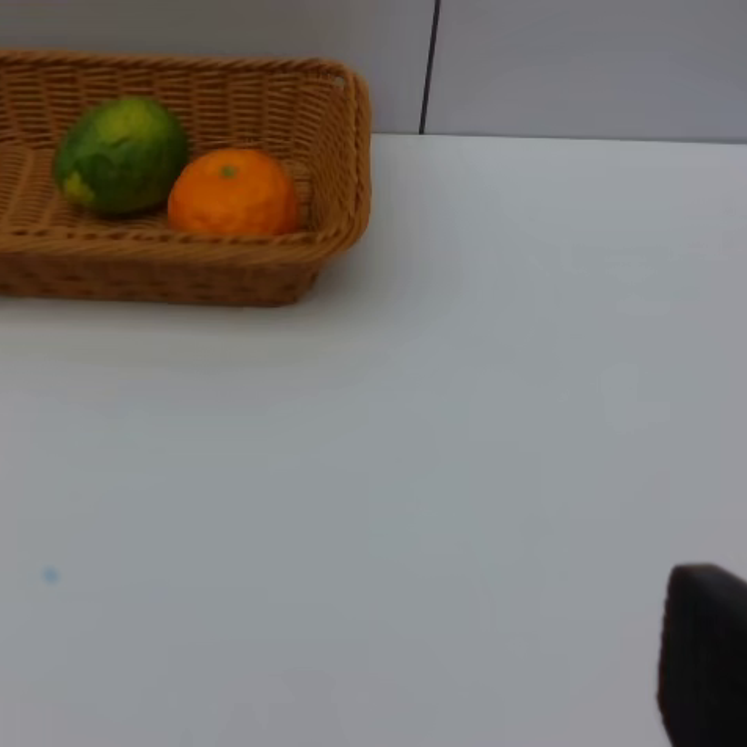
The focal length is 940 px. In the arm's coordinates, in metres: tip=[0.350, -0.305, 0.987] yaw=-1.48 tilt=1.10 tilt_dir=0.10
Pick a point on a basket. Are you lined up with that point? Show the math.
Basket: at (104, 267)
Going straight down, the gripper lands: below the picture
Gap right in the picture ≈ -0.098 m
Gap up in the picture ≈ 0.334 m
Picture right, in the arm's axes = (cos(yaw), sin(yaw)) = (cos(-1.48), sin(-1.48)) = (0.091, -0.996)
Picture up, in the arm's axes = (-sin(yaw), cos(yaw)) = (0.996, 0.091)
Move = gap right * picture right + gap up * picture up = -0.098 * (0.091, -0.996) + 0.334 * (0.996, 0.091) = (0.324, 0.128) m
New position = tip + move = (0.350, -0.305) + (0.324, 0.128) = (0.674, -0.177) m
Length of the move = sqrt(0.324^2 + 0.128^2) = 0.348 m
Lined up (within 0.02 m)? 0.348 >= 0.02, so no
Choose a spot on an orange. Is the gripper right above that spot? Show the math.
Orange: at (233, 192)
Going straight down, the gripper lands: below the picture
Gap right in the picture ≈ -0.026 m
Gap up in the picture ≈ 0.366 m
Picture right, in the arm's axes = (cos(yaw), sin(yaw)) = (cos(-1.48), sin(-1.48)) = (0.091, -0.996)
Picture up, in the arm's axes = (-sin(yaw), cos(yaw)) = (0.996, 0.091)
Move = gap right * picture right + gap up * picture up = -0.026 * (0.091, -0.996) + 0.366 * (0.996, 0.091) = (0.362, 0.059) m
New position = tip + move = (0.350, -0.305) + (0.362, 0.059) = (0.712, -0.246) m
Length of the move = sqrt(0.362^2 + 0.059^2) = 0.367 m
Lined up (within 0.02 m)? 0.367 >= 0.02, so no
